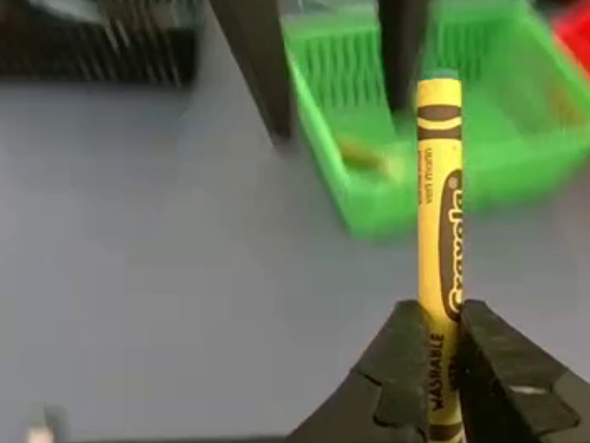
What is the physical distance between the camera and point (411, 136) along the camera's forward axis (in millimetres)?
321

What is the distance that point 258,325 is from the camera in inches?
9.92

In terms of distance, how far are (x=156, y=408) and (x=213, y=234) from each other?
0.287ft

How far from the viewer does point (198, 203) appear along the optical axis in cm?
29.4

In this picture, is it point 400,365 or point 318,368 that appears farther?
point 318,368

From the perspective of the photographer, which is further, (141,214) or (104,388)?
(141,214)

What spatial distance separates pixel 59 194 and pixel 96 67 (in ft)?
0.26

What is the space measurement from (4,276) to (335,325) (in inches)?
5.87

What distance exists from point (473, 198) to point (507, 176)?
0.02m

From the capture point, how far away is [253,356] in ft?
0.80

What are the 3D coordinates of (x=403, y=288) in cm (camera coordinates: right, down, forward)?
(5.4, 3.3, 26.3)

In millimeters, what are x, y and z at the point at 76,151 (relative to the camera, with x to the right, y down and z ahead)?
(-113, -37, 314)

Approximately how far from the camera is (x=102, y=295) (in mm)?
261

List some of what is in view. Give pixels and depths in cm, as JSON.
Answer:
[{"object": "yellow crayon", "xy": [437, 198], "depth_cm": 10.0}, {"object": "green tray", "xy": [508, 111], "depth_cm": 32.7}]

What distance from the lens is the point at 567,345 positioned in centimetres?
24.3

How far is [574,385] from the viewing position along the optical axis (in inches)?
2.63

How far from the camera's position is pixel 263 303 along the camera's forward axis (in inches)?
10.18

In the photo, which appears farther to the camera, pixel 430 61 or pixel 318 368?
pixel 430 61
